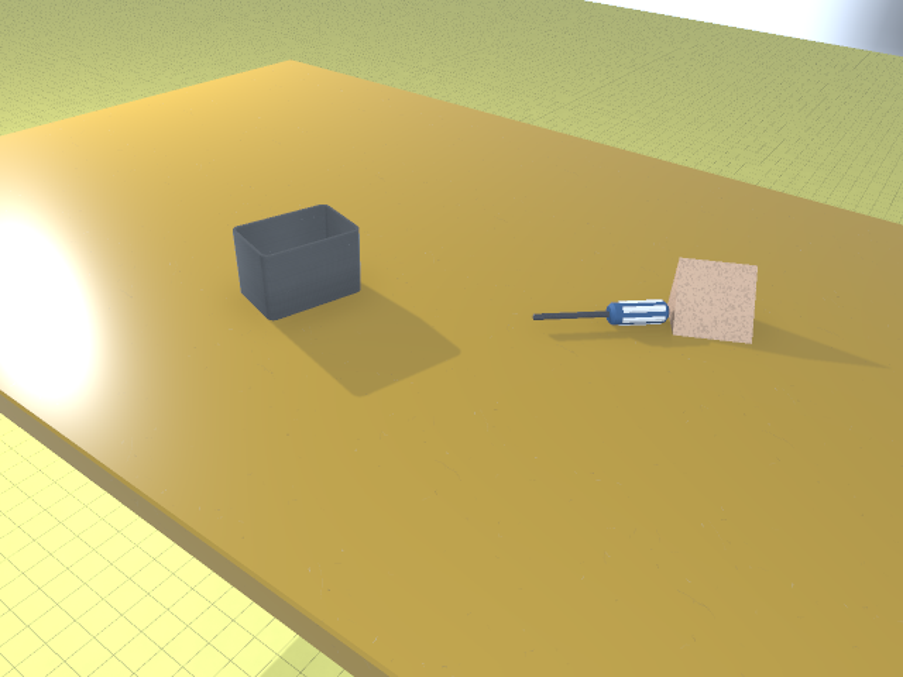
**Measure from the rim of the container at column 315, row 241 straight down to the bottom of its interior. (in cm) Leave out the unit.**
6.1

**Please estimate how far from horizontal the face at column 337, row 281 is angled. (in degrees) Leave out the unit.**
90

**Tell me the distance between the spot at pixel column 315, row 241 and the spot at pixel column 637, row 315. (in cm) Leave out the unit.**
28.7

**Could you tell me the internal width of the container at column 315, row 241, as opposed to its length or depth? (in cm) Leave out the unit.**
5.9

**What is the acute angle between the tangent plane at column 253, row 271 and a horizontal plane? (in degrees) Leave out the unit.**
90

